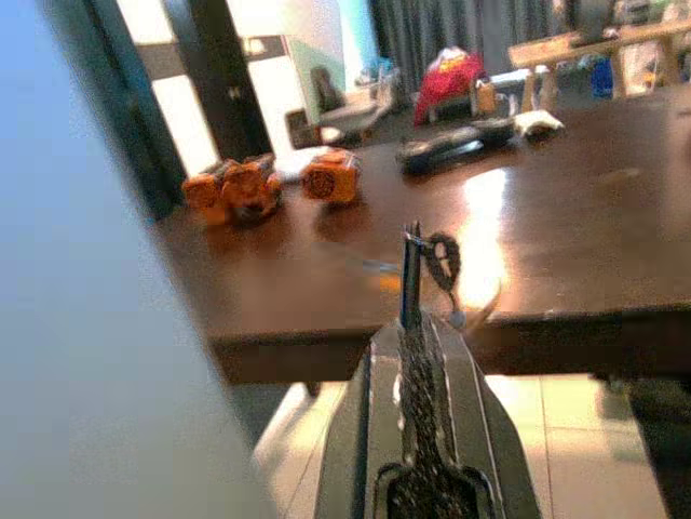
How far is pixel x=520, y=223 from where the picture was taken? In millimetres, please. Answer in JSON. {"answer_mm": 431}
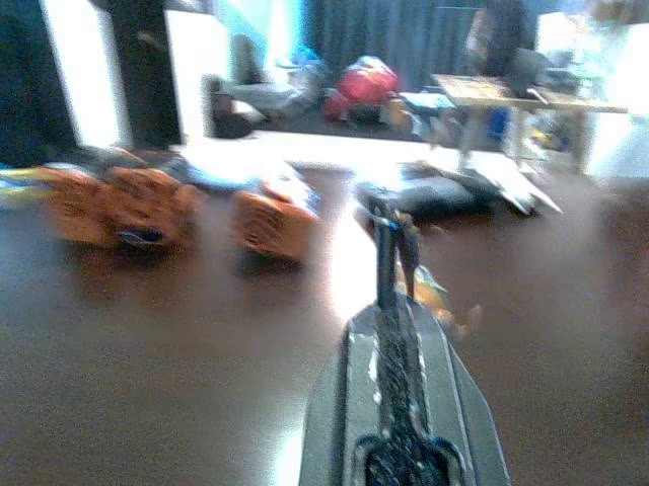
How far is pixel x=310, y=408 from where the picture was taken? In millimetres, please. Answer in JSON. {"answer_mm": 76}
